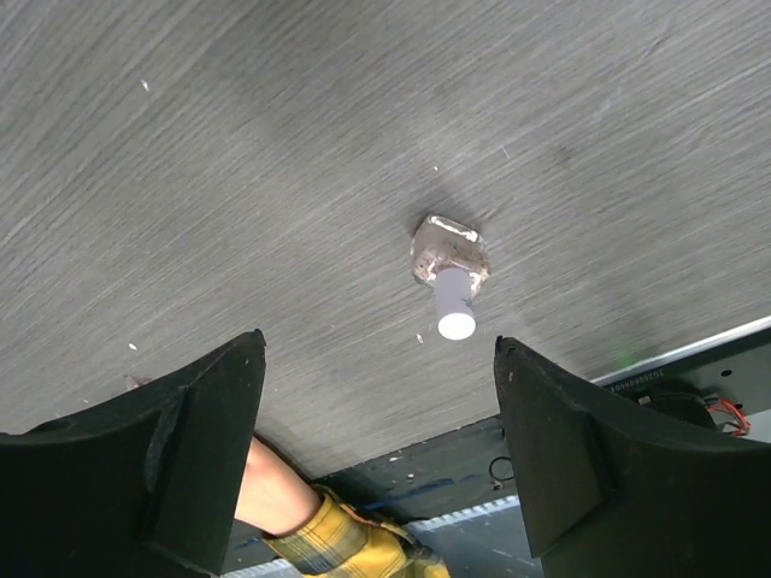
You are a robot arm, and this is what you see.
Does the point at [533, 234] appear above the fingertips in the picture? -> yes
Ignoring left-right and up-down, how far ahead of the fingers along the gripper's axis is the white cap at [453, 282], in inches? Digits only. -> 2.1
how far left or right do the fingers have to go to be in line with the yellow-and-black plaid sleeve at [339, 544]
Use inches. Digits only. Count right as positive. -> -1.4
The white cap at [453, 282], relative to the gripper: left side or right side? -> right
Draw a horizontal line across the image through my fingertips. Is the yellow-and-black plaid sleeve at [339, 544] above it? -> no
